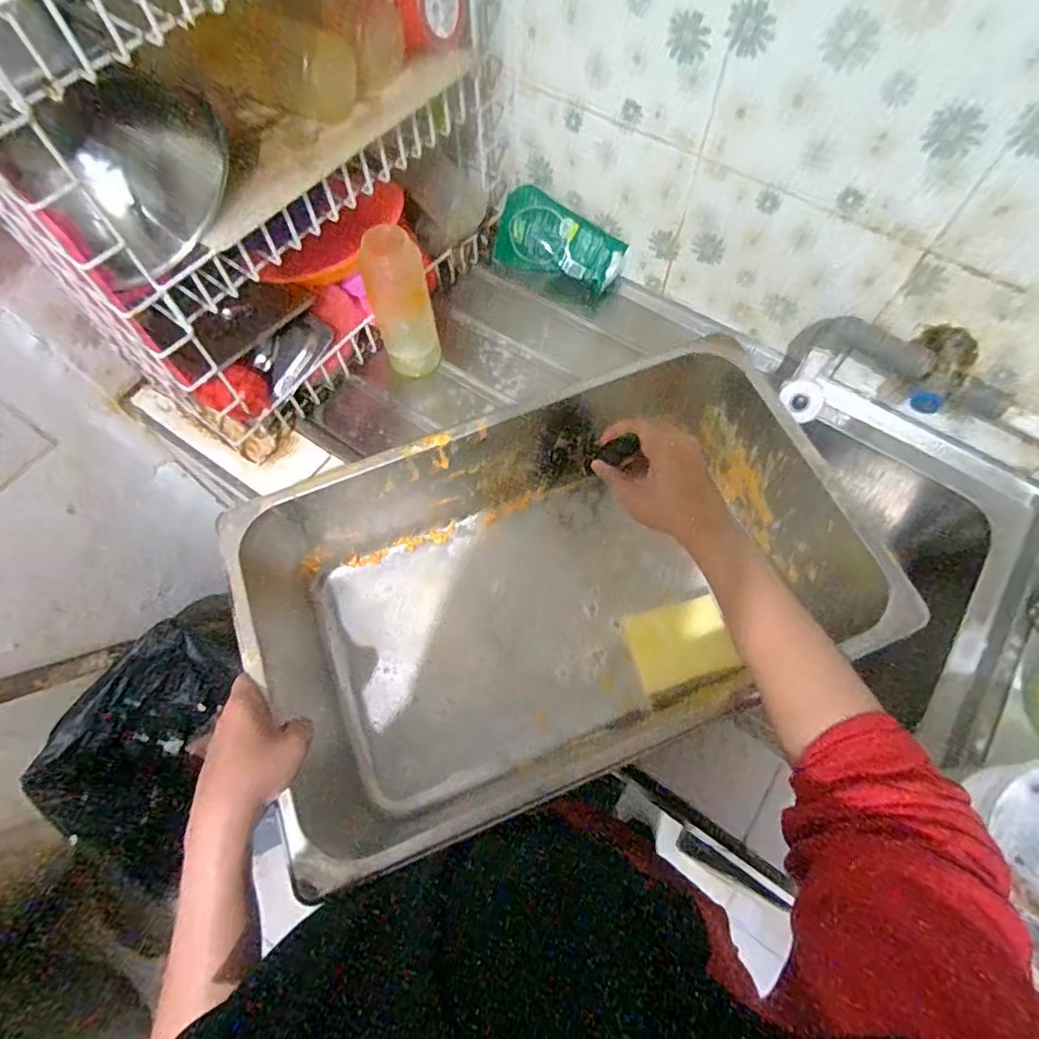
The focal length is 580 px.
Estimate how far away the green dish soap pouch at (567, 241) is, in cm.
79.8
